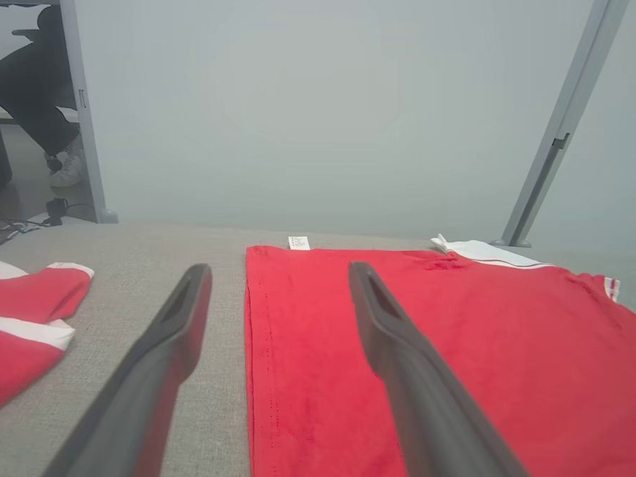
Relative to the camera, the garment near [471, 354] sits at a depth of 30.9 centimetres.
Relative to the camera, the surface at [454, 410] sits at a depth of 6.2 centimetres.
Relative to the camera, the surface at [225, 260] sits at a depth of 40.6 centimetres.
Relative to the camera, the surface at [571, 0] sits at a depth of 66.4 centimetres.
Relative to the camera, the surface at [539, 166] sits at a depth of 81.1 centimetres.
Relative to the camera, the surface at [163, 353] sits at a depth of 7.1 centimetres.
